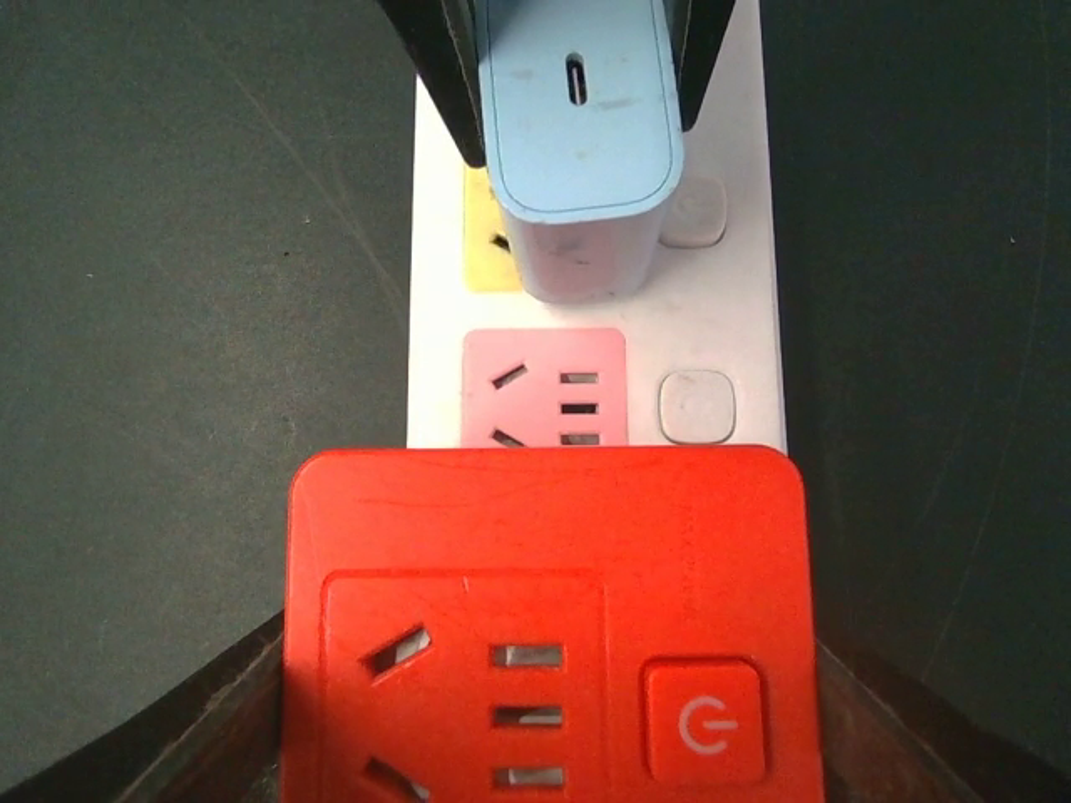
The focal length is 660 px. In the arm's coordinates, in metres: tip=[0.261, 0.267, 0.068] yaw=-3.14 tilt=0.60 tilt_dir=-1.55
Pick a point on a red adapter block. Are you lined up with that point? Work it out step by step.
Red adapter block: at (551, 626)
Spot straight below the gripper: (547, 631)
Error right in the image ≈ 0.000 m
Error up in the image ≈ 0.005 m
Image right, in the arm's axes = (cos(yaw), sin(yaw)) = (cos(-3.14), sin(-3.14)) = (-1.000, -0.002)
Image up, in the arm's axes = (-sin(yaw), cos(yaw)) = (0.002, -1.000)
Move = error right · image right + error up · image up = 0.000 · (-1.000, -0.002) + 0.005 · (0.002, -1.000) = (0.000, -0.005) m
Target = tip + move = (0.261, 0.267) + (0.000, -0.005) = (0.261, 0.262) m
Distance to move = √(0.000² + (-0.005)²) = 0.005 m
Lined up (within 0.02 m)? 0.005 < 0.02, so yes
